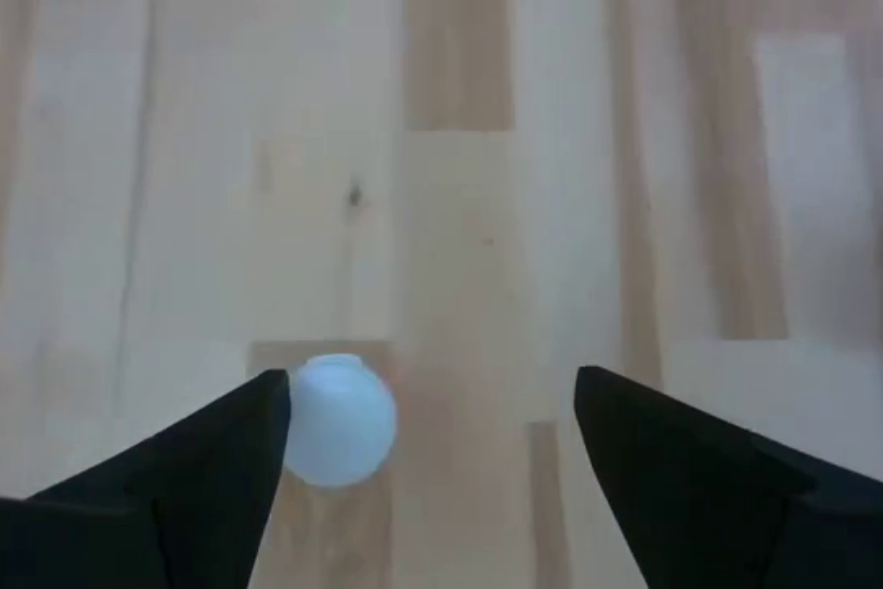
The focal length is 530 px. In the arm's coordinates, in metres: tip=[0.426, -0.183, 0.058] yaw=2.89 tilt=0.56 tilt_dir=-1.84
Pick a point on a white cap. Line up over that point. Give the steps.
White cap: at (345, 414)
Going straight down, the gripper lands at: (411, 400)
Gap right in the picture: about -0.017 m
Gap up in the picture: about -0.004 m
Picture right, in the arm's axes = (cos(yaw), sin(yaw)) = (cos(2.89), sin(2.89)) = (-0.969, 0.249)
Picture up, in the arm's axes = (-sin(yaw), cos(yaw)) = (-0.249, -0.969)
Move = gap right * picture right + gap up * picture up = -0.017 * (-0.969, 0.249) + (-0.004) * (-0.249, -0.969) = (0.017, 0.000) m
Goal = tip + move = (0.426, -0.183) + (0.017, 0.000) = (0.443, -0.183) m
Length of the move = sqrt(0.017^2 + 0.000^2) = 0.017 m
Lined up already (within 0.02 m)? 0.017 < 0.02, so yes
